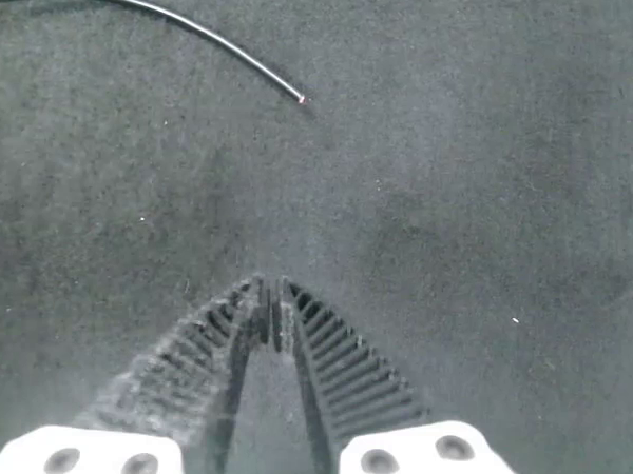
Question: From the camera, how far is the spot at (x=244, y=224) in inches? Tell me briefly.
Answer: 7.3 inches.

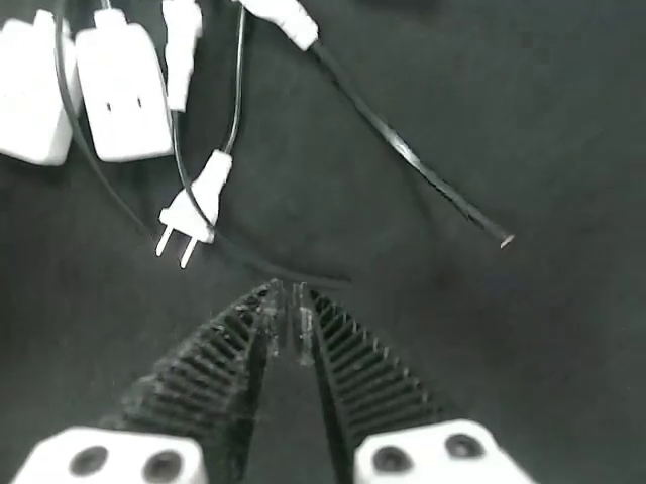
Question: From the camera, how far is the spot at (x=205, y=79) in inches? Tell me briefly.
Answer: 8.1 inches.

